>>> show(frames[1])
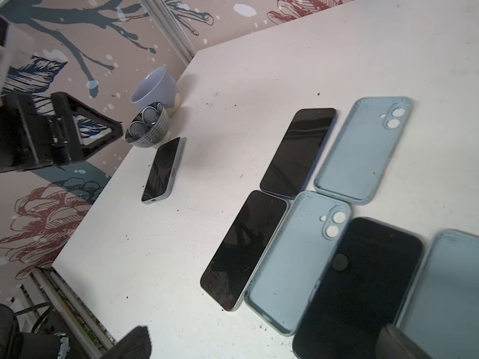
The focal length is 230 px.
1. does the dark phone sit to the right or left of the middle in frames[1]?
right
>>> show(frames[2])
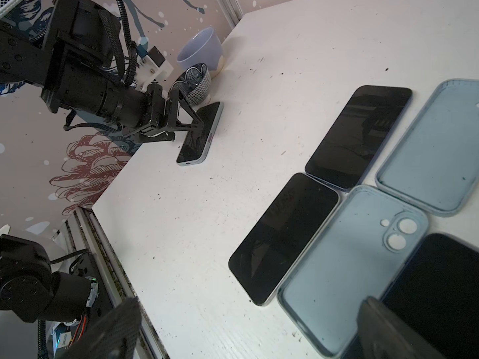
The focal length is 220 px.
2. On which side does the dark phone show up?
right
